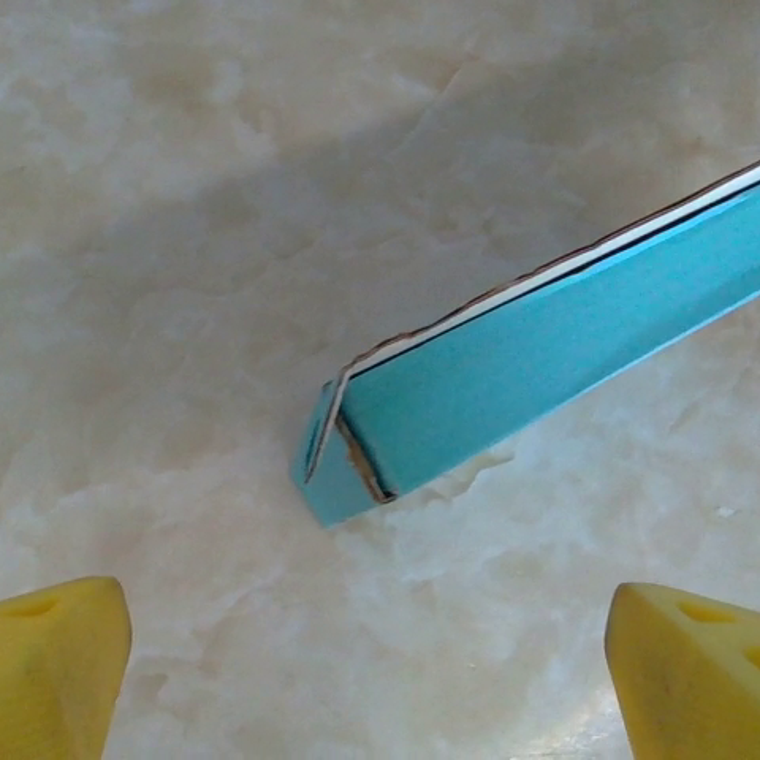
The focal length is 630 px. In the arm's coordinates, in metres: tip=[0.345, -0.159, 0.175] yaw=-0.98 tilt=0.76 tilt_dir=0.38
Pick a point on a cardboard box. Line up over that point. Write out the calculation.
Cardboard box: pixel (759, 246)
Going straight down, the gripper lands at: (288, 584)
Offset right in the picture ≈ 0.103 m
Offset up in the picture ≈ 0.082 m
Picture right, in the arm's axes = (cos(yaw), sin(yaw)) = (cos(-0.98), sin(-0.98)) = (0.557, -0.830)
Picture up, in the arm's axes = (-sin(yaw), cos(yaw)) = (0.830, 0.557)
Move = offset right × picture right + offset up × picture up = 0.103 × (0.557, -0.830) + 0.082 × (0.830, 0.557) = (0.125, -0.040) m
New position = tip + move = (0.345, -0.159) + (0.125, -0.040) = (0.470, -0.199) m
Length of the move = √(0.125² + (-0.040)²) = 0.131 m
Lined up to begin with (within 0.02 m)? 0.131 ≥ 0.02, so no
